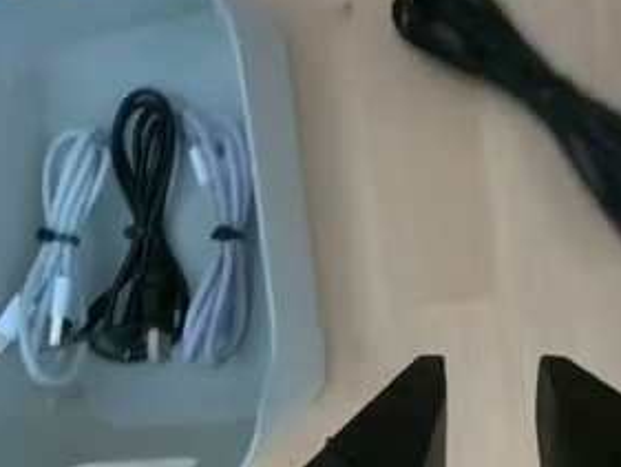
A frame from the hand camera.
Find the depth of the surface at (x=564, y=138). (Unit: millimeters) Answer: 267 millimeters
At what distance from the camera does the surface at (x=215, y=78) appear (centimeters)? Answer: 32.5 centimeters
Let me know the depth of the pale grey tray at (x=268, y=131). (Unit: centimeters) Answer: 28.1 centimeters
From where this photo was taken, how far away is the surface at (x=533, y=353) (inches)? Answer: 11.0 inches
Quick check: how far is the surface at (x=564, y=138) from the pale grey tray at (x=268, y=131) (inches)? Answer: 4.5 inches
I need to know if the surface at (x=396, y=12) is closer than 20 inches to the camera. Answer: yes
